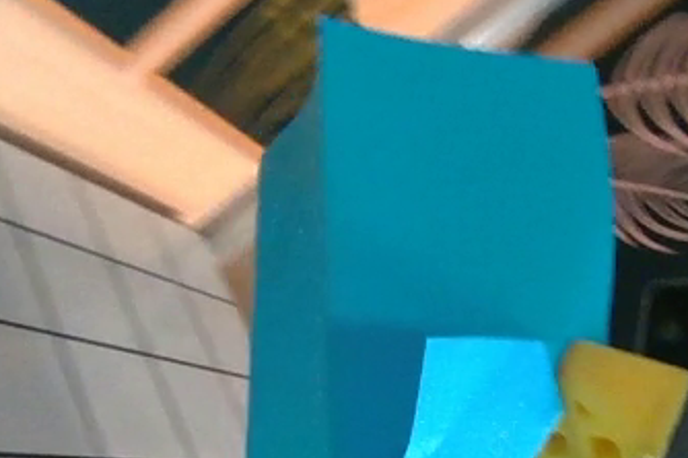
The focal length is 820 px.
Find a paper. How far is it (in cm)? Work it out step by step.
Pixel: (435, 246)
Opposite edges: (252, 369), (554, 386)
Size in pixels = √((554 - 252)² + (386 - 369)²) = 302 px
Physical size ≈ 9.1 cm
Distance from the camera = focal length · physical size / size in pixels = 820 · 9.1 / 302 = 24.7 cm
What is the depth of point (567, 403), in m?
0.240
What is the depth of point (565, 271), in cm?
24.4
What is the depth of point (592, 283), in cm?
24.8
